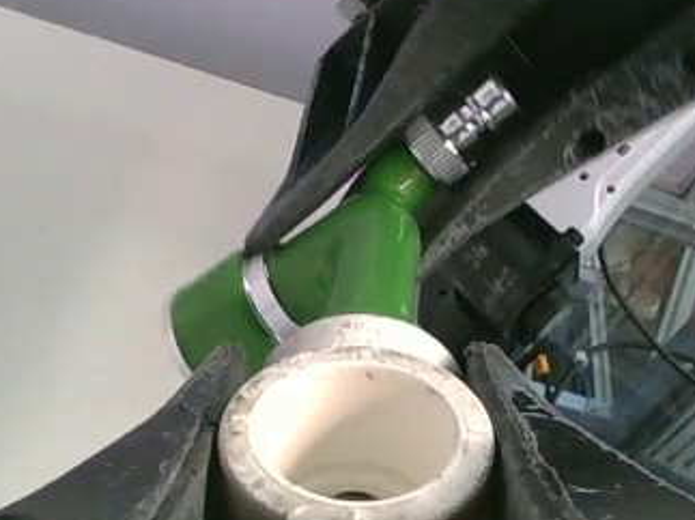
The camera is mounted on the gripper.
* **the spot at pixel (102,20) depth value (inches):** 33
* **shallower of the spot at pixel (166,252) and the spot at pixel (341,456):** spot at pixel (341,456)
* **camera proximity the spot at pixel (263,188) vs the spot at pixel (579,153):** spot at pixel (579,153)
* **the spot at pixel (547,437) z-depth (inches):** 4
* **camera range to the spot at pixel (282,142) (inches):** 29
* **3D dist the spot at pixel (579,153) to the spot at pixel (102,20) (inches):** 28
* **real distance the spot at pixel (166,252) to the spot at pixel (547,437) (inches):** 22
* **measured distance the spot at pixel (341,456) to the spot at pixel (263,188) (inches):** 23
